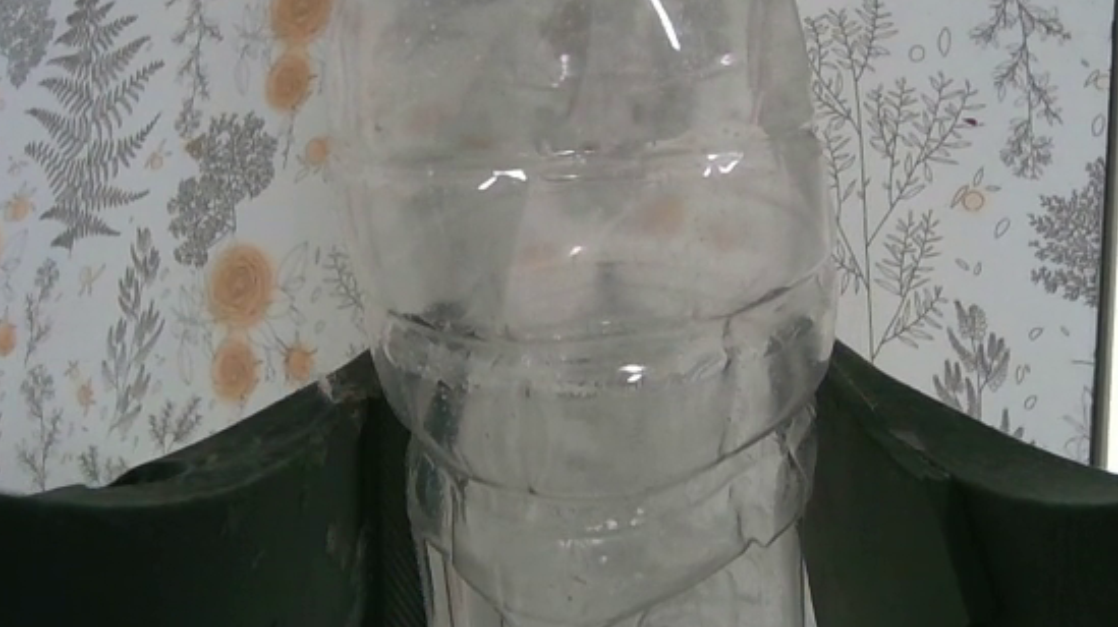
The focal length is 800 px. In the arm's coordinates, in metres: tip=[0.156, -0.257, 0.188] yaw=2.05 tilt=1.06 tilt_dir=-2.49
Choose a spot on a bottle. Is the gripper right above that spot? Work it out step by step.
Bottle: at (581, 245)
Where the gripper would land: (618, 324)
Gap right in the image ≈ 0.021 m (measured in the arm's xy plane; from this camera angle, the point appears left of the landing spot)
Gap up in the image ≈ 0.004 m
Image right, in the arm's axes = (cos(yaw), sin(yaw)) = (cos(2.05), sin(2.05)) = (-0.461, 0.887)
Image up, in the arm's axes = (-sin(yaw), cos(yaw)) = (-0.887, -0.461)
Move = gap right × image right + gap up × image up = 0.021 × (-0.461, 0.887) + 0.004 × (-0.887, -0.461) = (-0.013, 0.017) m
Target = tip + move = (0.156, -0.257) + (-0.013, 0.017) = (0.143, -0.240) m
Length of the move = √((-0.013)² + 0.017²) = 0.021 m
Lined up (within 0.02 m)? 0.021 ≥ 0.02, so no
